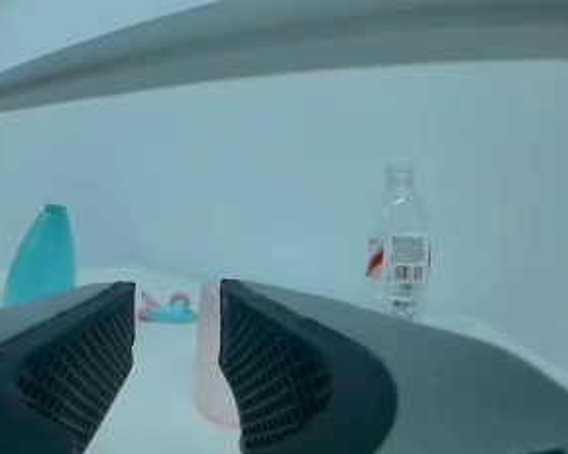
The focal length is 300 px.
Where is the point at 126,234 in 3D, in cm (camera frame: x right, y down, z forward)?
(-47.6, 4.5, 85.8)

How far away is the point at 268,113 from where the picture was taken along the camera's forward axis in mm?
787

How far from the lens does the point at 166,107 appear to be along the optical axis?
857mm

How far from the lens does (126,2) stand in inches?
28.91

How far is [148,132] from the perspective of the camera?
865mm

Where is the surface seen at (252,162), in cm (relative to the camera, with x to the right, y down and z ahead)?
(-7.9, -16.9, 79.2)

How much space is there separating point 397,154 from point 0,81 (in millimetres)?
1885

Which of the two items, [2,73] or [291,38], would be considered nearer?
[291,38]

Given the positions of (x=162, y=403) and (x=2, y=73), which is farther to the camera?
(x=2, y=73)

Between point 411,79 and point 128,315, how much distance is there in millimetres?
824

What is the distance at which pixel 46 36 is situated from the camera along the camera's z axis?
829mm

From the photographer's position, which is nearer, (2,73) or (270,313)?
(270,313)

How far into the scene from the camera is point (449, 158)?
27.56 inches

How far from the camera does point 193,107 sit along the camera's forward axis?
32.90 inches

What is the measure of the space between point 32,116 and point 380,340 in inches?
63.69

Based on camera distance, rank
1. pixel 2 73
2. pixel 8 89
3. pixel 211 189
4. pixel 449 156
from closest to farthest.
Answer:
pixel 449 156
pixel 211 189
pixel 2 73
pixel 8 89

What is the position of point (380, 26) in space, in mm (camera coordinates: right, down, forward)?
(302, -515, 732)

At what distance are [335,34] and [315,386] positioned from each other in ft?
2.939

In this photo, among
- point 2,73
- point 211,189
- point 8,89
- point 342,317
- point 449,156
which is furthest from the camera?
point 8,89

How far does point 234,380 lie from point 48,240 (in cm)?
27.6

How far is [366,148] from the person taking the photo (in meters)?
0.739

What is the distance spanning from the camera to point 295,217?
765mm

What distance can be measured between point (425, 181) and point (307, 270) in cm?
33.3
